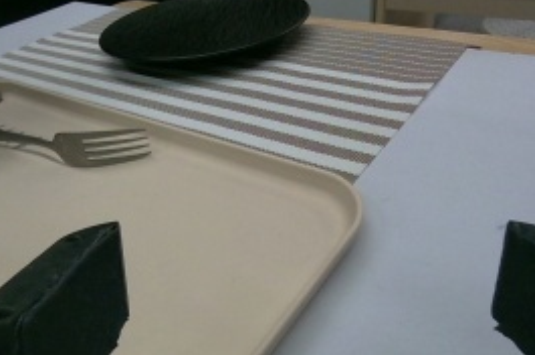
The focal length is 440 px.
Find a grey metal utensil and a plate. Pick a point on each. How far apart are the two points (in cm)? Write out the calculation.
Grey metal utensil: pixel (85, 148), depth ~ 29.3 cm
Plate: pixel (196, 27), depth ~ 45.9 cm
Offset in the image plane ~ 15.8 cm
Depth offset = 45.9 - 29.3 = 16.6 cm
Distance = sqrt(offset in the image plane**2 + depth offset**2) = sqrt(15.8**2 + 16.6**2) = 22.9 cm
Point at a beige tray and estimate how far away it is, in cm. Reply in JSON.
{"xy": [239, 218], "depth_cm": 22.8}
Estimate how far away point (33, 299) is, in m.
0.063
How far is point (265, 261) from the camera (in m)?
0.204
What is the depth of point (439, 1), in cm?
134.5
